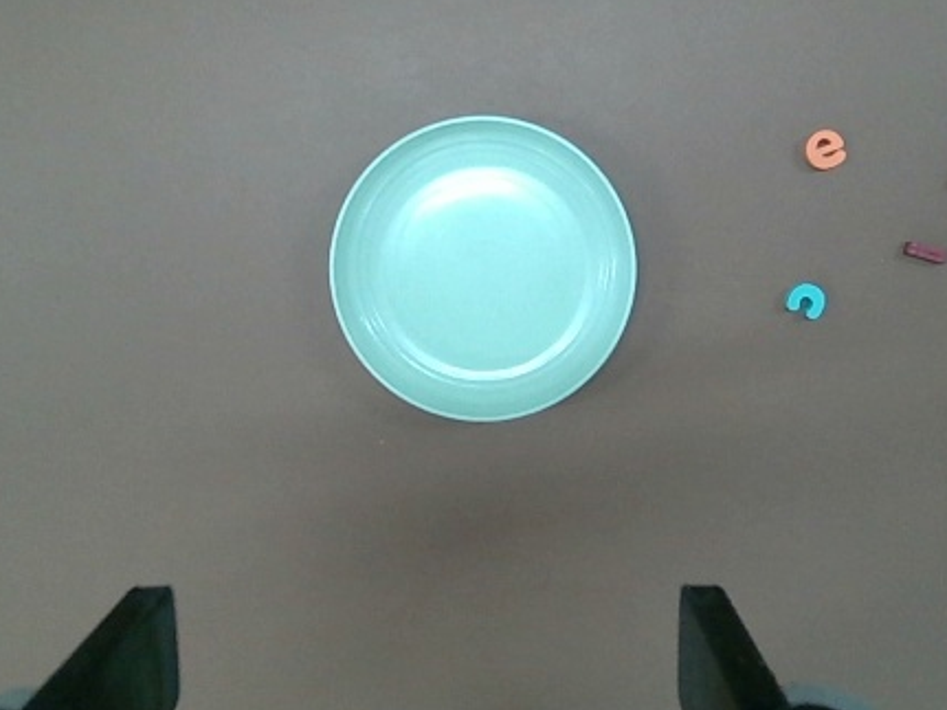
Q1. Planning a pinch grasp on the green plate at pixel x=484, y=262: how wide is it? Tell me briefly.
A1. The green plate at pixel x=484, y=262 measures 7.7 inches across.

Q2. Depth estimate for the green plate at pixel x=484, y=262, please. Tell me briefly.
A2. The green plate at pixel x=484, y=262 appears at a camera distance of 22.3 inches.

